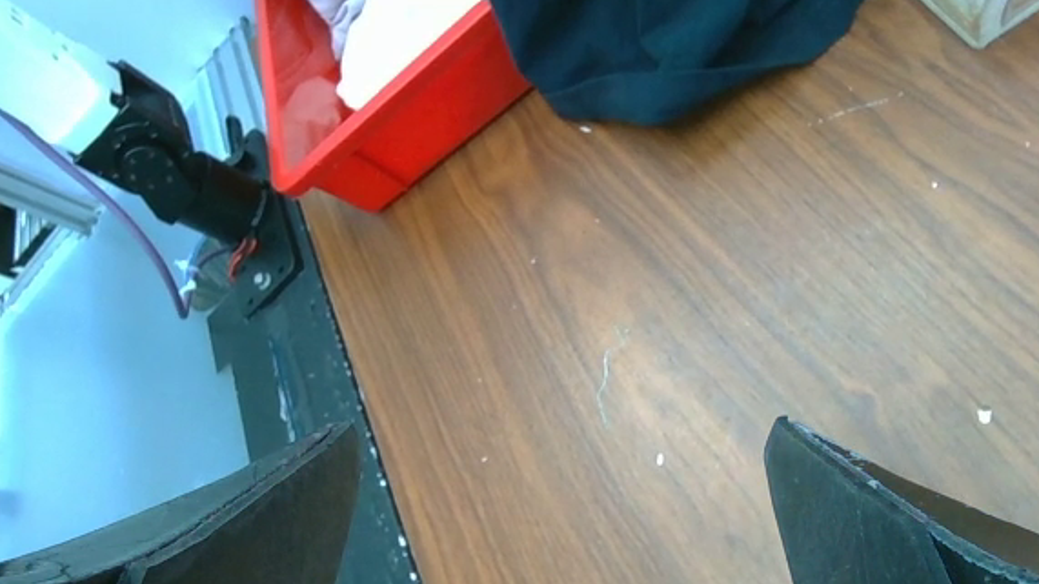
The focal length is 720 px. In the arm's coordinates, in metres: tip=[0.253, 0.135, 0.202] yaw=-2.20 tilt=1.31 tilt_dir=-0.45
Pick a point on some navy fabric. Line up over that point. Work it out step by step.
Navy fabric: pixel (639, 11)
Going straight down, the gripper lands at: (819, 536)
Gap right in the picture: about -0.038 m
Gap up in the picture: about 0.252 m
Picture right, in the arm's axes = (cos(yaw), sin(yaw)) = (cos(-2.20), sin(-2.20)) = (-0.589, -0.808)
Picture up, in the arm's axes = (-sin(yaw), cos(yaw)) = (0.808, -0.589)
Move = gap right * picture right + gap up * picture up = -0.038 * (-0.589, -0.808) + 0.252 * (0.808, -0.589) = (0.226, -0.118) m
Target = tip + move = (0.253, 0.135) + (0.226, -0.118) = (0.479, 0.017) m
Length of the move = sqrt(0.226^2 + (-0.118)^2) = 0.255 m
Lined up to begin with (within 0.02 m)? 0.255 >= 0.02, so no
